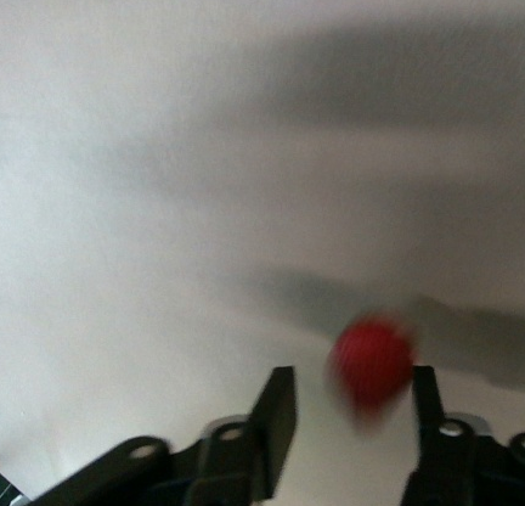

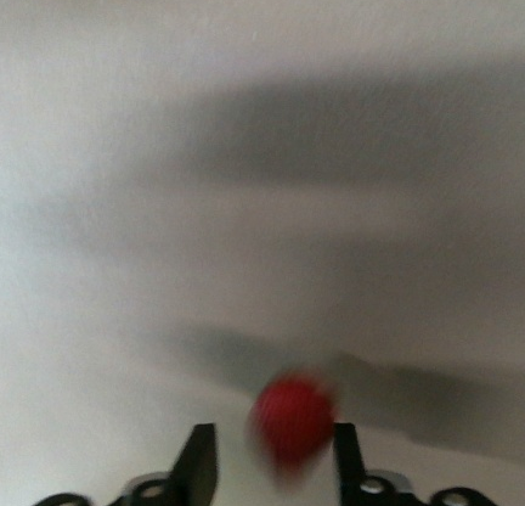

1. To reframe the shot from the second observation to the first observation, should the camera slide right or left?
left
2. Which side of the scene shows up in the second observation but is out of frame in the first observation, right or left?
right
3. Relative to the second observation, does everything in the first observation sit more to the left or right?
right
